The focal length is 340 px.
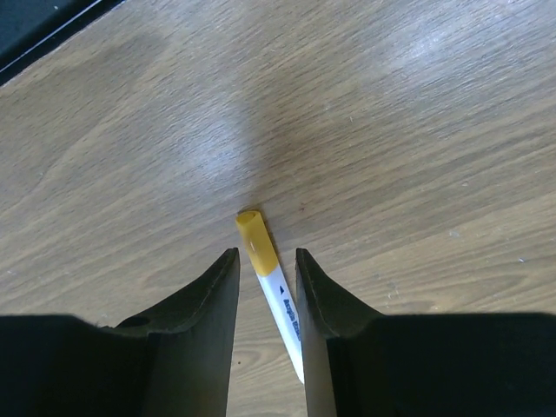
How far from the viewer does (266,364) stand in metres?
0.22

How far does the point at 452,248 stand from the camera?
6.46 inches

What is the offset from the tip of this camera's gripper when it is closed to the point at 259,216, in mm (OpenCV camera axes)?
(-4, -17, 9)

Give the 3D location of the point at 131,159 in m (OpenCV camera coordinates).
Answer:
(-0.067, -0.023, 0.152)

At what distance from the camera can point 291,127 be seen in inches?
5.53

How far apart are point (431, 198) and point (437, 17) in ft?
0.24

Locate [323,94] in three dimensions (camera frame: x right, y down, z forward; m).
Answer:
(0.017, -0.045, 0.133)

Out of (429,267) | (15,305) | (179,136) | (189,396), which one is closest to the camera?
(189,396)

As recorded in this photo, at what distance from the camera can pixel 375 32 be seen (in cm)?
12.1

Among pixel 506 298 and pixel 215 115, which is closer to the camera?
pixel 215 115

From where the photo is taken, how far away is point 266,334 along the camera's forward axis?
0.664ft

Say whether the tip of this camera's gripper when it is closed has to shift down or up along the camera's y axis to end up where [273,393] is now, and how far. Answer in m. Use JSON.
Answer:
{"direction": "down", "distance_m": 0.106}

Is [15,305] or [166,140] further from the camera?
[15,305]

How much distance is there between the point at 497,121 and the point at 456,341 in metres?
0.13

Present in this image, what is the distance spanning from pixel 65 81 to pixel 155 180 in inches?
2.07

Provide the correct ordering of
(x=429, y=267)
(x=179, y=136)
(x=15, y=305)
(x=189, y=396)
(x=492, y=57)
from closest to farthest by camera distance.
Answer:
(x=189, y=396), (x=492, y=57), (x=179, y=136), (x=429, y=267), (x=15, y=305)

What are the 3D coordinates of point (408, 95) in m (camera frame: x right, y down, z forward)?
(0.050, -0.044, 0.131)

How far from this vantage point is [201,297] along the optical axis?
9.0cm

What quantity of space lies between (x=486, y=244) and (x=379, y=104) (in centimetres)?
8.8

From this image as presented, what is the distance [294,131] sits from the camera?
0.463 feet

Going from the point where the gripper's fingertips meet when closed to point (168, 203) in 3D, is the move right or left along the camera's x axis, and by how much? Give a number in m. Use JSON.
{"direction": "left", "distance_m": 0.047}

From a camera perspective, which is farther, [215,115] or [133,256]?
[133,256]

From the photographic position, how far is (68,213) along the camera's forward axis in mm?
169

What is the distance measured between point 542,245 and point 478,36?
103 mm

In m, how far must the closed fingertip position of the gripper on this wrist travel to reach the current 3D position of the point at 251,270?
0.03

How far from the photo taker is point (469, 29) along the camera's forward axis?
118 mm

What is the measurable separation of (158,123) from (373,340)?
5.28 inches
